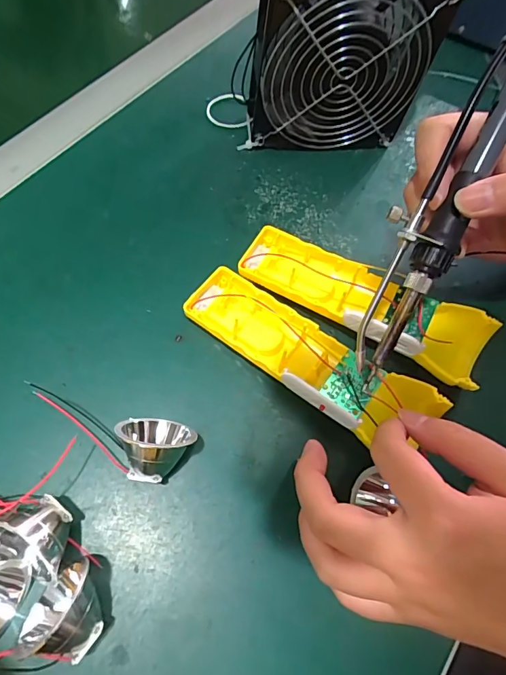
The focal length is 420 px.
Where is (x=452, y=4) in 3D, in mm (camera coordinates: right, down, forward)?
(121, -205, 264)

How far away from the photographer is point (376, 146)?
35.7cm

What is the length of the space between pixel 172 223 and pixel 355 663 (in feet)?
0.948

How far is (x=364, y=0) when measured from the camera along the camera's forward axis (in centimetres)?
25.3

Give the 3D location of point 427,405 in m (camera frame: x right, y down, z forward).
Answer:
(0.100, 0.039, 0.250)

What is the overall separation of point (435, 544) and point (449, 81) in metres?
0.409

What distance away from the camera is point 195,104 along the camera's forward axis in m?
0.361

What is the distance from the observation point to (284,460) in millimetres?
250

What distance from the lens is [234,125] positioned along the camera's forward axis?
0.355 metres

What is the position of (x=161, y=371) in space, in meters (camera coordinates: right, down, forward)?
(-0.060, 0.022, 0.269)

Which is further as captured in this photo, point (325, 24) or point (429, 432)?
point (325, 24)

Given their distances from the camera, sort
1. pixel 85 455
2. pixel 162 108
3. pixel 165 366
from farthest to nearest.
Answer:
pixel 162 108 → pixel 165 366 → pixel 85 455

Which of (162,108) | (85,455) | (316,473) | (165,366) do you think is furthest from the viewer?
(162,108)

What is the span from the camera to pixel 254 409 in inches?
10.25

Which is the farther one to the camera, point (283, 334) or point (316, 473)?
point (283, 334)

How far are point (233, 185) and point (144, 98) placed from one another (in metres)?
0.119

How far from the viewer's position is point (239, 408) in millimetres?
260

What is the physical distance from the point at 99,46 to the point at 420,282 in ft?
3.029

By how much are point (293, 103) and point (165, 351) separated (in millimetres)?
206

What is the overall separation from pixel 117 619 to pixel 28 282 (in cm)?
21.5

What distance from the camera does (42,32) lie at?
2.649 feet

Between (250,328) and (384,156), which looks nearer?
(250,328)

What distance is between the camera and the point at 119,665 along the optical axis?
0.202 m
